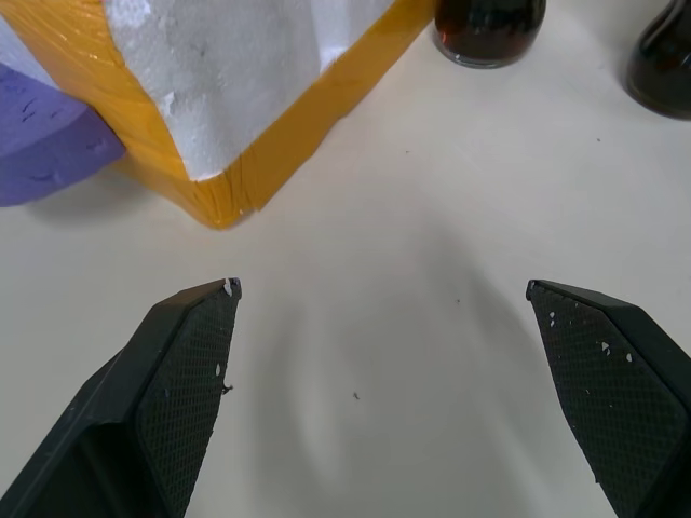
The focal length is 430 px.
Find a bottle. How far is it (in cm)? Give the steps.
Position in the image: (481, 32)
Edges: (436, 33), (537, 33)
Apparent size = 537 - 436 = 101 px
Actual size: about 5.0 cm
Depth = focal length * actual size / apparent size = 430 * 5.0 / 101 = 21.3 cm
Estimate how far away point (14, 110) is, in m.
0.147
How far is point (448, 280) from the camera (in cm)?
16.0
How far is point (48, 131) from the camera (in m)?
0.140
